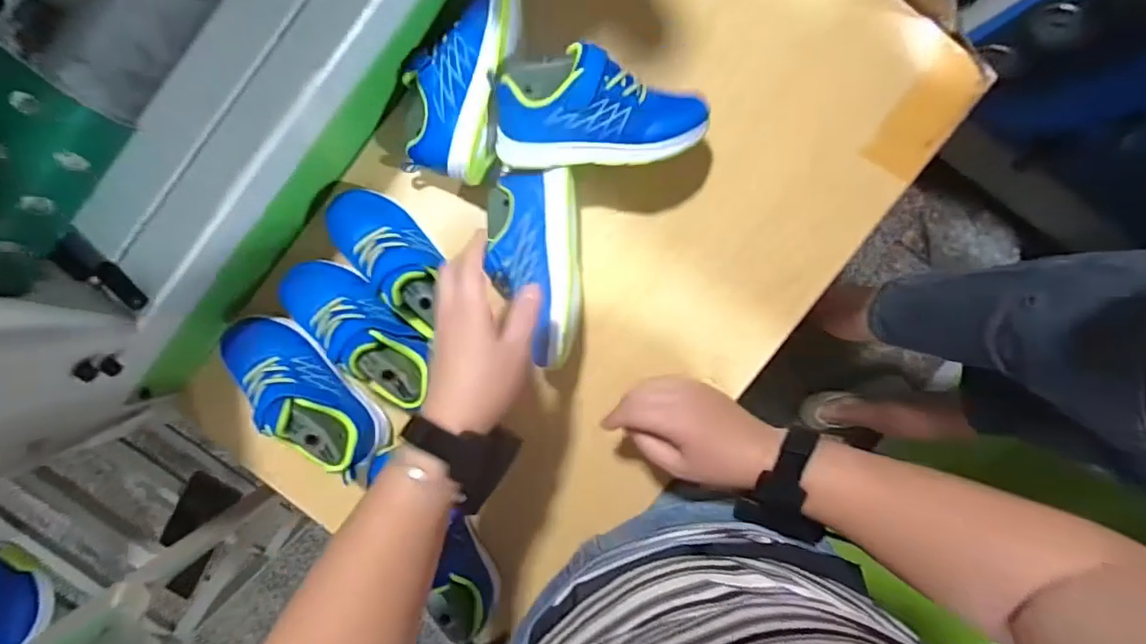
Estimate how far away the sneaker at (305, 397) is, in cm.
52.9
